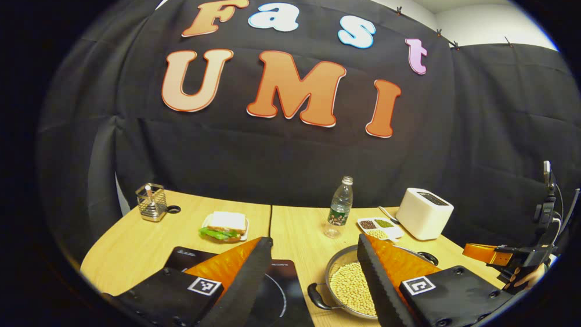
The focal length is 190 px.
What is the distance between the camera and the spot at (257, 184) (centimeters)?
It's roughly 78.8 centimeters from the lens.
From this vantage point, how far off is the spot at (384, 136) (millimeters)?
The camera is 788 millimeters from the spot at (384, 136).
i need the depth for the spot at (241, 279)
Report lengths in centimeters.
Around 8.3 centimeters.
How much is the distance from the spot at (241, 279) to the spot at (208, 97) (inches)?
Looks like 29.8 inches.
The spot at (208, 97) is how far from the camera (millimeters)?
Close to 665 millimeters.
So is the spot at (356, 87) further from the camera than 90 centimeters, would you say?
no
